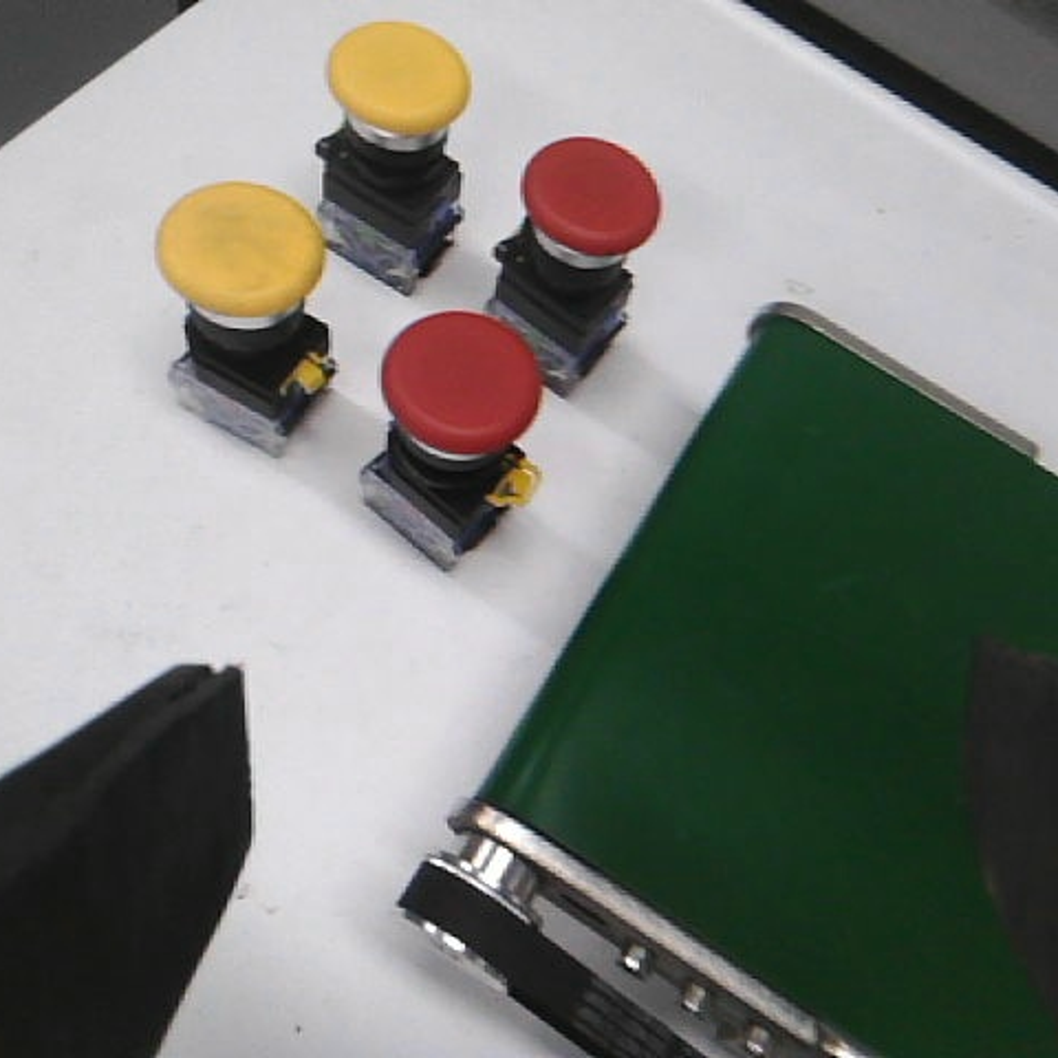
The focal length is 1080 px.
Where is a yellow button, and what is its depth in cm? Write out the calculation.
Position in the image: (400, 78)
Opposite edges: (329, 79), (468, 79)
Size in pixels = 468 - 329 = 139 px
Actual size: about 3.6 cm
Distance = focal length * actual size / size in pixels = 1080 * 3.6 / 139 = 28.0 cm
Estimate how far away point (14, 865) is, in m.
0.069
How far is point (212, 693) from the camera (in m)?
0.096
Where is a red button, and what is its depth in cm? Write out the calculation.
Position in the image: (591, 197)
Opposite edges: (529, 164), (653, 226)
Size in pixels = sqrt((653 - 529)^2 + (226 - 164)^2) = 139 px
Actual size: about 3.7 cm
Distance = focal length * actual size / size in pixels = 1080 * 3.7 / 139 = 28.7 cm
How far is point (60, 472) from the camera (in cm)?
29.8
